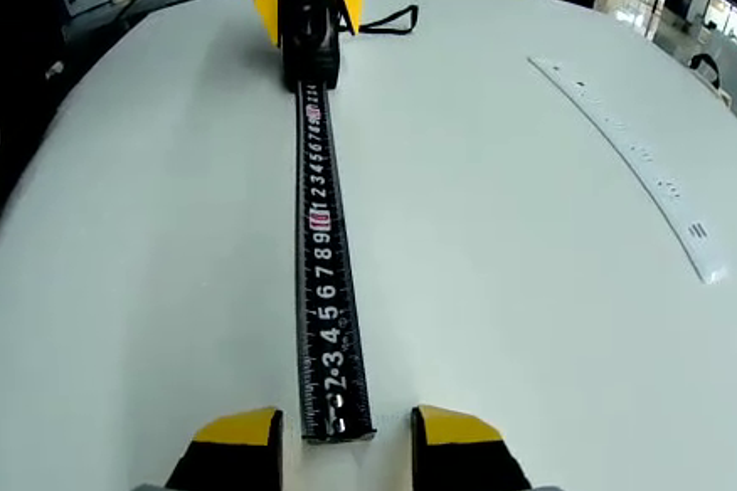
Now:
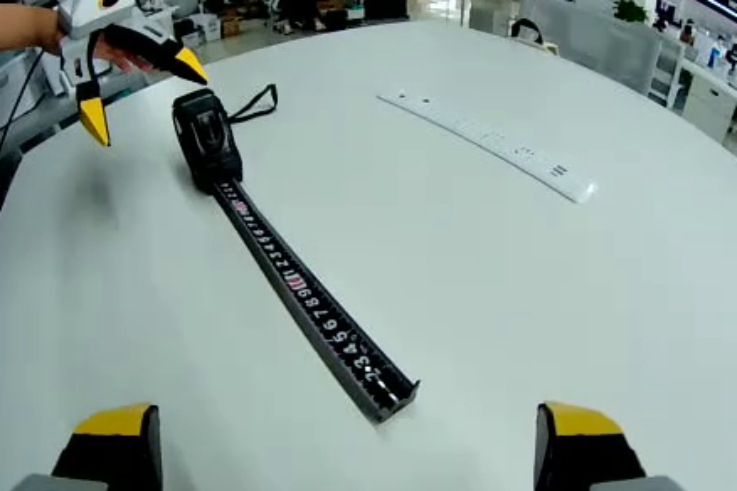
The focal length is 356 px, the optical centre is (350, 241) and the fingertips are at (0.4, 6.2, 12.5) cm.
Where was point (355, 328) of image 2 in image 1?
[351, 311]
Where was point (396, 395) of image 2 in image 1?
[345, 425]
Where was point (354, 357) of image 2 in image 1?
[328, 348]
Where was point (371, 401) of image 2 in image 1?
[309, 416]
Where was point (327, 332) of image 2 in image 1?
[316, 300]
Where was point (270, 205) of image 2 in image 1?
[349, 124]
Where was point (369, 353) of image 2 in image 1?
[347, 353]
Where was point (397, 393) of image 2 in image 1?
[348, 423]
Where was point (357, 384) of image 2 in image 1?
[308, 387]
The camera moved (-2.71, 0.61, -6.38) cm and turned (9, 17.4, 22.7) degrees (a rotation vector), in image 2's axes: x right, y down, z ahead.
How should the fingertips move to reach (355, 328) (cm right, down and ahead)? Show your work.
Same point in image 1: (351, 311)
Lens distortion: small
Without the rotation = (351, 311) rotated by (-9, -17.4, -22.7) degrees = (281, 390)
Parallax in x = 281 - 355 = -74 px
Pixels from centre = 281 - 350 = -69 px
Depth = (focal length · move right - pixels from centre · move ahead) / parallax = (356 · (-2.71) - (-69) · (-6.38)) / (-74) = (-964.76 - 440.22) / (-74) = -1404.98 / (-74) = 19.0 cm
Right of the camera = (x - centre x) · depth / focal length = (355 - 350) · 19.0 / 356 = 0.3 cm
Down from the camera = (y - centre y) · depth / focal length = (328 - 241) · 19.0 / 356 = 4.6 cm
Offset = (right, down, depth) - fingertips = (0.3, 4.6, 19.0) - (0.4, 6.2, 12.5) = (-0.1, -1.6, 6.5) cm
Between the fingers? no
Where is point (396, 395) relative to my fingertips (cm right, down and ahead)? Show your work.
Same point in image 1: (345, 425)
Lens distortion: noticeable, but triangulation still works here
Without the rotation = (345, 425) rotated by (-9, -17.4, -22.7) degrees = (324, 515)
Parallax in y = 515 - 395 = 120 px
Pixels from centre = 515 - 241 = 274 px
Depth = (focal length · move down - pixels from centre · move ahead) / parallax = (356 · 0.61 - 274 · (-6.38)) / 120 = (217.16 - (-1748.12)) / 120 = 1965.28 / 120 = 16.4 cm
Right of the camera ≈ 2.3 cm
Down from the camera ≈ 7.7 cm
Offset = (right, down, depth) - fingertips = (2.3, 7.7, 16.4) - (0.4, 6.2, 12.5) = (1.9, 1.5, 3.9) cm
Between the fingers? no
